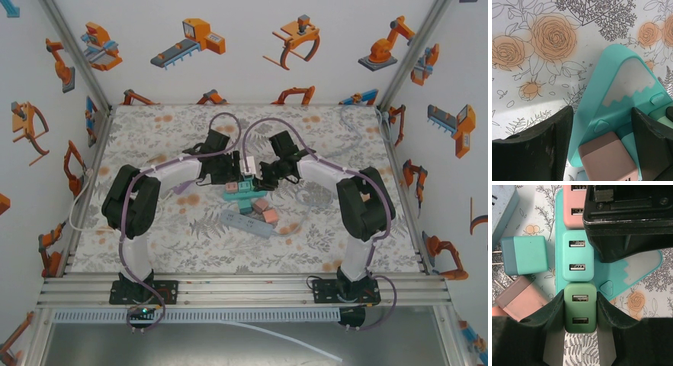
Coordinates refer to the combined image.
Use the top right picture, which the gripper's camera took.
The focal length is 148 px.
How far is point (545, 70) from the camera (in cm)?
14.3
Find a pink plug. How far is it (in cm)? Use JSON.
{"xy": [607, 158], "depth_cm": 13.2}
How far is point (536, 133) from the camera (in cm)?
7.8
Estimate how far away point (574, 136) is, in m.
0.16
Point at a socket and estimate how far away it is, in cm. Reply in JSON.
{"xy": [605, 75], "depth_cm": 12.7}
